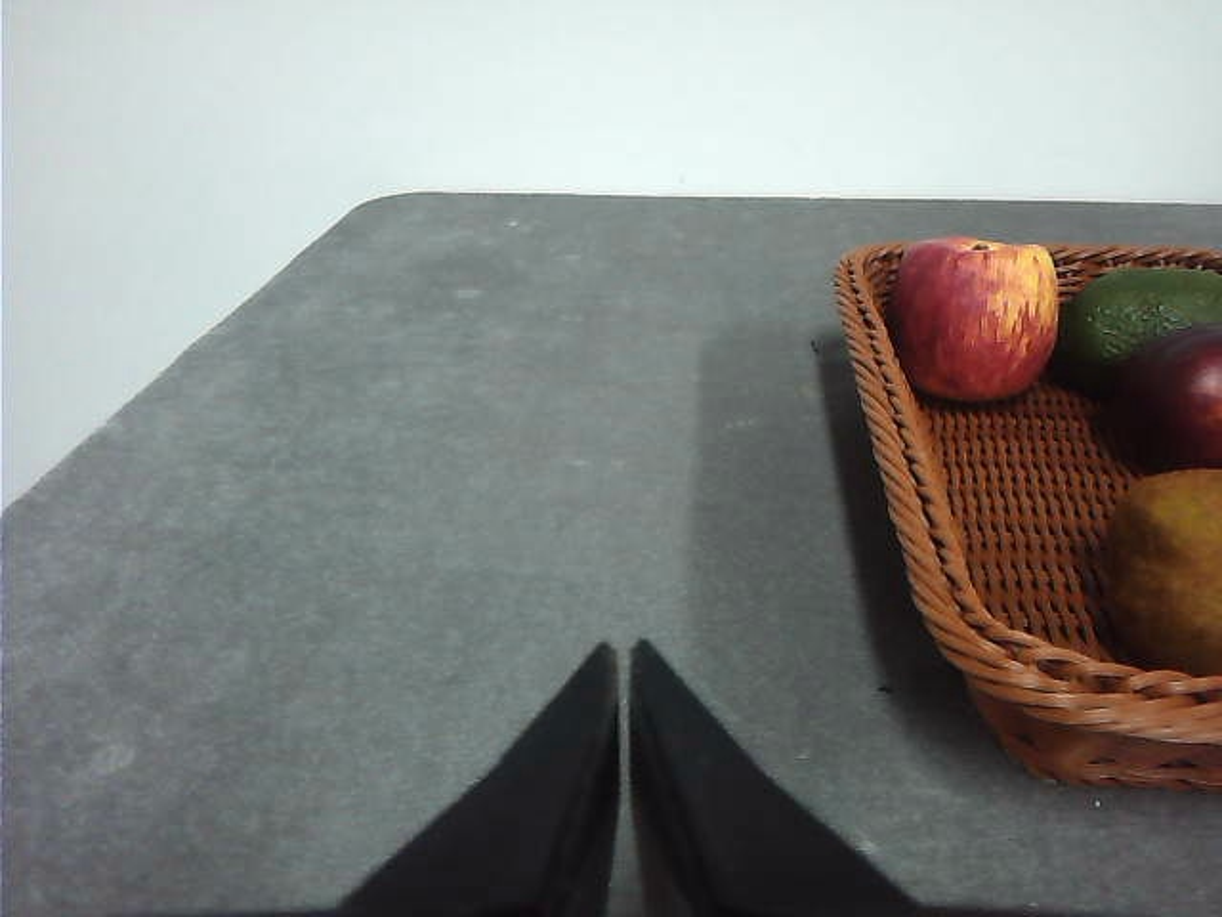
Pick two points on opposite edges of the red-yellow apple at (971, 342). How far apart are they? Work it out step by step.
True size ≈ 6.8 cm
Opposite edges: (971, 239), (971, 400)
Size in pixels = 400 - 239 = 161 px
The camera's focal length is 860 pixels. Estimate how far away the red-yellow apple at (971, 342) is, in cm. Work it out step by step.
Depth = focal length * true size / size in pixels = 860 * 6.8 / 161 = 36.3 cm
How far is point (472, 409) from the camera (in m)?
0.412
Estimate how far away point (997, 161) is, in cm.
67.0
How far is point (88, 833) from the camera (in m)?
0.227
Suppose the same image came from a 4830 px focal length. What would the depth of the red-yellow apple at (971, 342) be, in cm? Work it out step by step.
Depth = focal length * true size / size in pixels = 4830 * 6.8 / 161 = 204.0 cm
